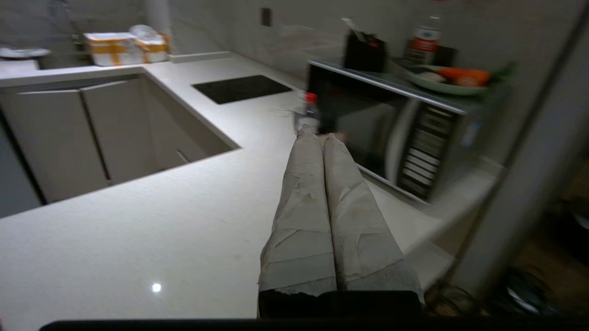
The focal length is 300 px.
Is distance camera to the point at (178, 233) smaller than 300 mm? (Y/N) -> N
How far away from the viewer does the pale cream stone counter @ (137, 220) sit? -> Around 667 mm.
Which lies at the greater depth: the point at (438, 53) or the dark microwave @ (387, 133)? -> The point at (438, 53), it's more distant.
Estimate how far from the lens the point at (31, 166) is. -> I'd say 1588 mm.
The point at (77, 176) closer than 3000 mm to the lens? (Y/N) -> Y
